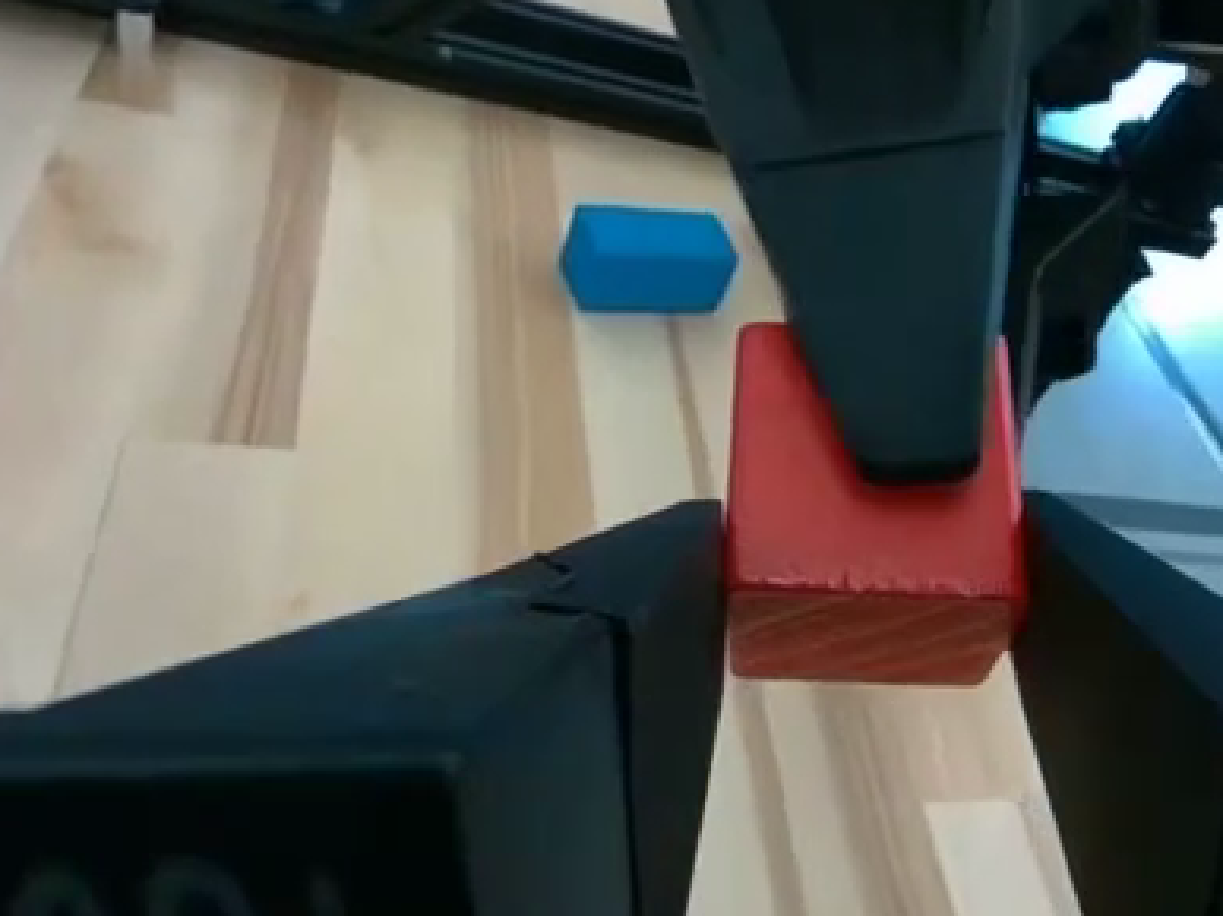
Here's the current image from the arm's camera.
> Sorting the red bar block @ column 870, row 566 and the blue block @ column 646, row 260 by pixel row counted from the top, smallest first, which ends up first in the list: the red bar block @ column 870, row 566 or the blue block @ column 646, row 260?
The blue block.
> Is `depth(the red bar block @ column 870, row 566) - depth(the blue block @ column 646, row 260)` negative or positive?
Negative.
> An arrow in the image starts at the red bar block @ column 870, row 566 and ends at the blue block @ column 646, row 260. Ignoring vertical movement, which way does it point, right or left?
Left.
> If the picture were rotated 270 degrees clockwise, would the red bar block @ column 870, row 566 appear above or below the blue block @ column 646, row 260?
Above.
